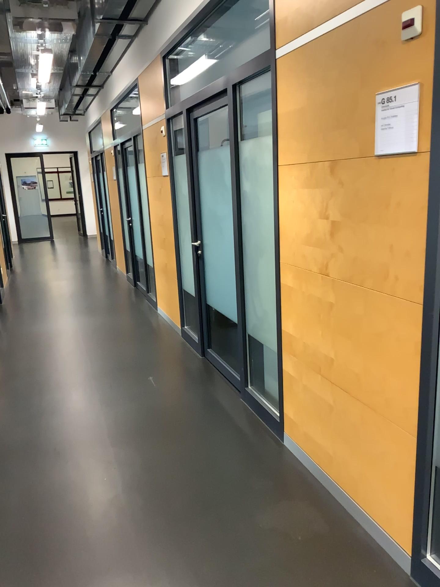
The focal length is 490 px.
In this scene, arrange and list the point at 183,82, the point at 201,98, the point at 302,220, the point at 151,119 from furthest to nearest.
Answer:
1. the point at 151,119
2. the point at 183,82
3. the point at 201,98
4. the point at 302,220

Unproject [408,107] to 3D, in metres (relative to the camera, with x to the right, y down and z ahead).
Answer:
(0.61, -0.58, 1.58)

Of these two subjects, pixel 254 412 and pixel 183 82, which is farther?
pixel 183 82

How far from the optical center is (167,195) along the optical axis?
15.4 ft

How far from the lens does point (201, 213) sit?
391 cm

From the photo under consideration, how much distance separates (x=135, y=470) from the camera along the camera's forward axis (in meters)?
2.61

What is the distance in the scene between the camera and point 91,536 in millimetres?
2141

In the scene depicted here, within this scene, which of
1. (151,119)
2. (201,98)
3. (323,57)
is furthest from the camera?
(151,119)

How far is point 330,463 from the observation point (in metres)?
2.36

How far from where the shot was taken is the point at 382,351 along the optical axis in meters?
1.87

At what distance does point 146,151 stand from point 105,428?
2.94 metres

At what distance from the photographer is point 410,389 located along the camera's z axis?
5.70 ft

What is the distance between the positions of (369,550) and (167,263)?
3.47 metres

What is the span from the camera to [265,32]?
8.05 ft

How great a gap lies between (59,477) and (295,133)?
2.12 meters

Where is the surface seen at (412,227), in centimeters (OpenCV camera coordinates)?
(65, -20, 164)

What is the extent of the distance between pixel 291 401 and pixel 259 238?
0.97 meters

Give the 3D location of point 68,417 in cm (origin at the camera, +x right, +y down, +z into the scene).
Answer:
(-99, 86, 321)

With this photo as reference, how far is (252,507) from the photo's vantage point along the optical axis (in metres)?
2.29

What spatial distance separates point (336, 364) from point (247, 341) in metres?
1.76

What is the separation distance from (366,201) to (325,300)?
0.54 m

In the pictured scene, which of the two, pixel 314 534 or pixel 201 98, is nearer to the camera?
pixel 314 534

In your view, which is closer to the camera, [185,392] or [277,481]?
[277,481]
